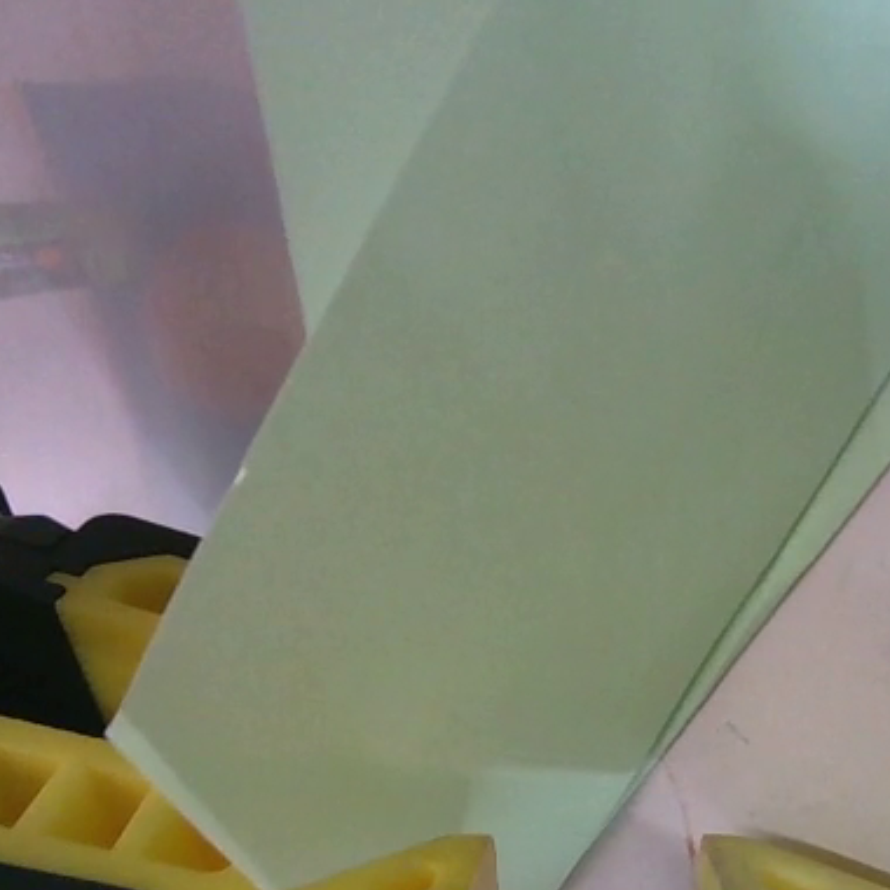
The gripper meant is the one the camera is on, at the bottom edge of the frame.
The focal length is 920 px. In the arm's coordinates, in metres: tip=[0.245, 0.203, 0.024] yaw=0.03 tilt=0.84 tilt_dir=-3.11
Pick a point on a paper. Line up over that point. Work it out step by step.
Paper: at (591, 411)
Where the gripper would land: (691, 815)
Gap right in the picture ≈ -0.009 m
Gap up in the picture ≈ 0.046 m
Picture right, in the arm's axes = (cos(yaw), sin(yaw)) = (cos(0.03), sin(0.03)) = (1.000, 0.030)
Picture up, in the arm's axes = (-sin(yaw), cos(yaw)) = (-0.030, 1.000)
Move = gap right × picture right + gap up × picture up = -0.009 × (1.000, 0.030) + 0.046 × (-0.030, 1.000) = (-0.010, 0.046) m
New position = tip + move = (0.245, 0.203) + (-0.010, 0.046) = (0.235, 0.249) m
Length of the move = √((-0.010)² + 0.046²) = 0.047 m
Lined up already (within 0.02 m)? 0.047 ≥ 0.02, so no
